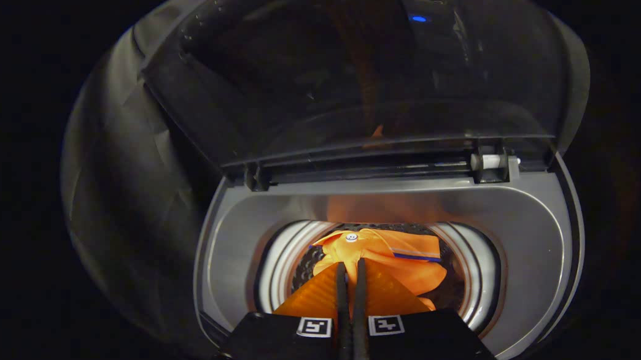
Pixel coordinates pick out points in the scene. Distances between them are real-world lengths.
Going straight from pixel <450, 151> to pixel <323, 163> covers 12 cm.
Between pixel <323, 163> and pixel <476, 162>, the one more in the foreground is pixel <476, 162>.
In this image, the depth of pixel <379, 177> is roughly 16 cm.
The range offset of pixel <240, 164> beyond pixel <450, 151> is 9 cm.
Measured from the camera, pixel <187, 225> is 51 cm away.
